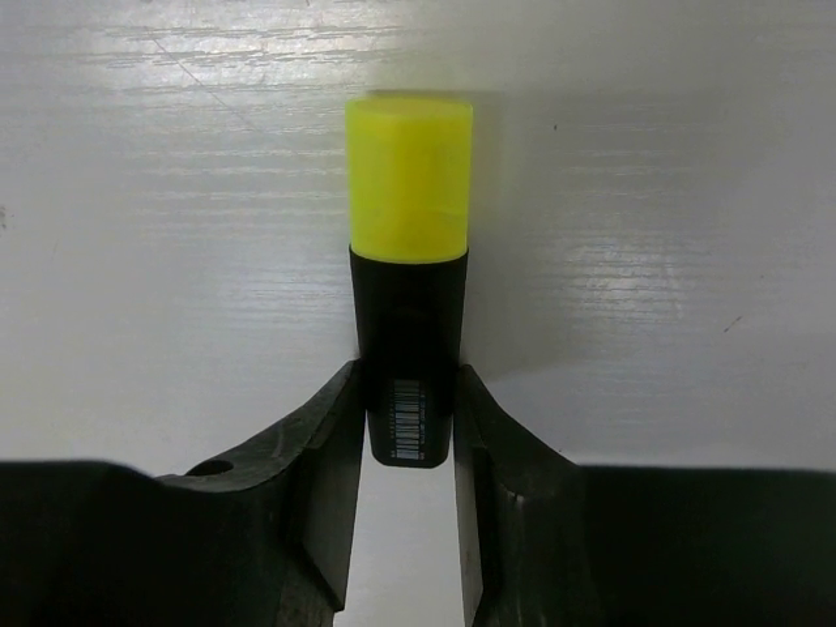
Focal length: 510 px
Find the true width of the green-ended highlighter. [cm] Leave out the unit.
2.6

